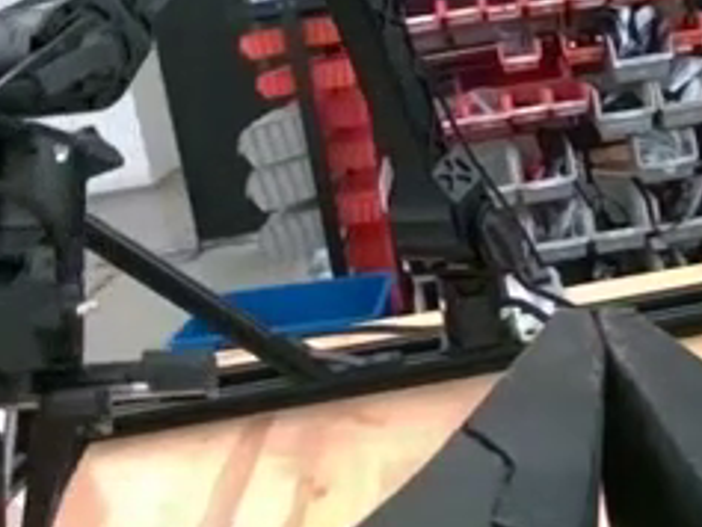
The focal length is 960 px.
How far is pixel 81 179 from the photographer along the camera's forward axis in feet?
1.613

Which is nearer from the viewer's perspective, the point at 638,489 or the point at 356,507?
the point at 638,489

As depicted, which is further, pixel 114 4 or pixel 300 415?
pixel 300 415

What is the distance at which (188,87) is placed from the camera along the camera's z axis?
192.27 inches

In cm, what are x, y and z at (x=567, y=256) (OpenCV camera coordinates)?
(55.9, -1.9, 243.1)

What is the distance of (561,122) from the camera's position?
2.420 metres

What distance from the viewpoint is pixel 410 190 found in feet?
2.489

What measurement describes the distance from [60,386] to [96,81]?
14.6cm

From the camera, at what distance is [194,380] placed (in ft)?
1.599

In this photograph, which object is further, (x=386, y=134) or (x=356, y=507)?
(x=386, y=134)

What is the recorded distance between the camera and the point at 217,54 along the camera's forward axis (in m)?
4.790

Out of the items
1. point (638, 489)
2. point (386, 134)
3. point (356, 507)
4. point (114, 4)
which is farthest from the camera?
point (386, 134)

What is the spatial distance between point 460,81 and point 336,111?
1.559 ft

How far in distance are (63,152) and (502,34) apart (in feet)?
6.902

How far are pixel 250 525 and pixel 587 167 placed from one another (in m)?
2.001

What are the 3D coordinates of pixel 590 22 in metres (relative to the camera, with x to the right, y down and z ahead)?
(0.614, -0.618, 2.369)

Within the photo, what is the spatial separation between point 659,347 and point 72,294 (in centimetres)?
40.2

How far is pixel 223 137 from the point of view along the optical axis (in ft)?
16.075

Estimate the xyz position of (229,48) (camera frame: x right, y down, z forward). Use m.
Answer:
(-0.578, -1.054, 4.770)

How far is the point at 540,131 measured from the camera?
2.458 meters

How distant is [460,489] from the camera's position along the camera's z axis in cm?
6.6

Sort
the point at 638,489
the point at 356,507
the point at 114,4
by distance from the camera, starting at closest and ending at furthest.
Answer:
1. the point at 638,489
2. the point at 114,4
3. the point at 356,507

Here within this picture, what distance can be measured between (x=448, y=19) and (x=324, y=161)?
0.660 metres
